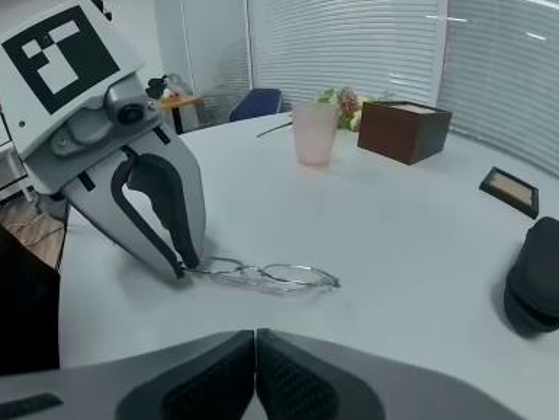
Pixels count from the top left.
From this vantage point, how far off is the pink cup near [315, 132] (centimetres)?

32.8 centimetres

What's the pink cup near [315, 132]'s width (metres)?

0.068 metres

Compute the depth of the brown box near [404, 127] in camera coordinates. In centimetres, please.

33.2 centimetres

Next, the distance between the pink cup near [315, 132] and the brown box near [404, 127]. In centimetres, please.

17.5 centimetres

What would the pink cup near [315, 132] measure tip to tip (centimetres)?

10.1 centimetres

